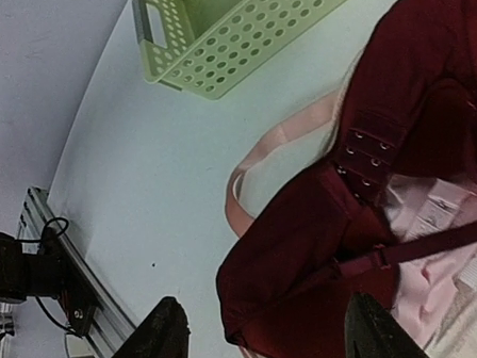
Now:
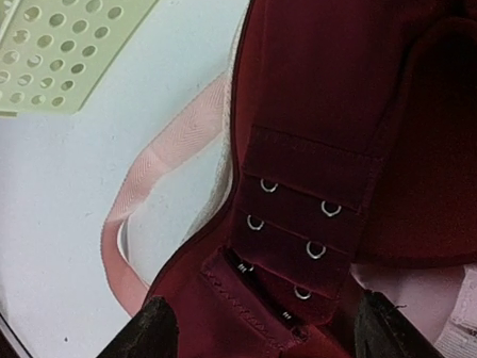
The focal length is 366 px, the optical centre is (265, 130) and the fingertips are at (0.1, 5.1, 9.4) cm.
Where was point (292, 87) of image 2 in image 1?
[378, 96]
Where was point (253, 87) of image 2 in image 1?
[360, 95]
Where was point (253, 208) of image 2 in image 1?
[351, 144]
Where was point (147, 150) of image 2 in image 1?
[278, 127]
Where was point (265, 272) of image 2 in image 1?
[351, 172]
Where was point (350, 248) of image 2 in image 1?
[394, 164]
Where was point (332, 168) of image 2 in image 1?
[391, 130]
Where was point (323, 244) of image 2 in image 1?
[379, 159]
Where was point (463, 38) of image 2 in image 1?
[452, 85]
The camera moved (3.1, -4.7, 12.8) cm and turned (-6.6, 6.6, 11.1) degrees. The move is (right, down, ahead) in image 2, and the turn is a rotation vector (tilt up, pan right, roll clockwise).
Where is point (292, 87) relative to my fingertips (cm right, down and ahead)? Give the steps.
Same point in image 1: (378, 96)
Lens distortion: small
Corrected for the turn = (378, 96) rotated by (6.6, -6.6, -11.1) degrees = (323, 37)
Parallax in y = 37 - 87 = -50 px
Pixels from centre = 37 - 130 = -93 px
Depth = (focal length × move down - pixels from centre × move ahead) / parallax = (366 × (-4.7) - (-93) × 12.8) / (-50) = (-1720.2 - (-1190.4)) / (-50) = -529.8 / (-50) = 10.6 cm
Right of the camera = (x - centre x) × depth / focal length = (292 - 265) × 10.6 / 366 = 0.8 cm
Down from the camera = (y - centre y) × depth / focal length = (87 - 130) × 10.6 / 366 = -1.2 cm
Offset = (right, down, depth) - fingertips = (0.8, -1.2, 10.6) - (0.1, 5.1, 9.4) = (0.7, -6.3, 1.2) cm
Would closing now pinch that exact spot? no
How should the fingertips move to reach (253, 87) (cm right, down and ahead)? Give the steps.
Same point in image 1: (360, 95)
Lens distortion: too large to triangulate
Estimated depth ≈ 10.8 cm
Right of the camera = (x - centre x) × depth / focal length = (253 - 265) × 10.8 / 366 = -0.4 cm
Down from the camera = (y - centre y) × depth / focal length = (87 - 130) × 10.8 / 366 = -1.3 cm
Offset = (right, down, depth) - fingertips = (-0.4, -1.3, 10.8) - (0.1, 5.1, 9.4) = (-0.5, -6.4, 1.4) cm
Would closing now pinch that exact spot? no
